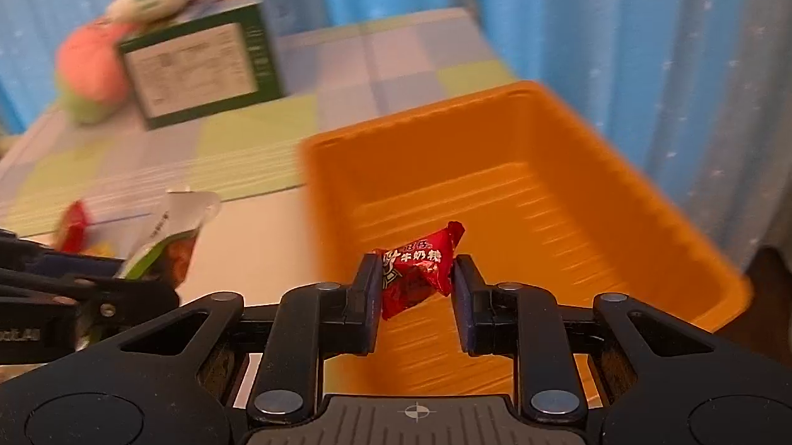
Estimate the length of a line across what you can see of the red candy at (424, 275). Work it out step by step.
Physical span ~ 1.8 cm
Edge pixels: (410, 241), (432, 295)
Span in pixels = sqrt((432 - 410)**2 + (295 - 241)**2) = 58 px
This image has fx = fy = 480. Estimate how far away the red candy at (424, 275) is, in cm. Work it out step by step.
Distance from the camera = focal length * physical span / span in pixels = 480 * 1.8 / 58 = 14.9 cm
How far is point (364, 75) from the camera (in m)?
0.60
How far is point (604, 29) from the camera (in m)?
0.77
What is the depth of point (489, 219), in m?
0.37
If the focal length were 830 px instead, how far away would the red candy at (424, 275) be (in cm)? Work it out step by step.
Distance from the camera = focal length * physical span / span in pixels = 830 * 1.8 / 58 = 25.8 cm
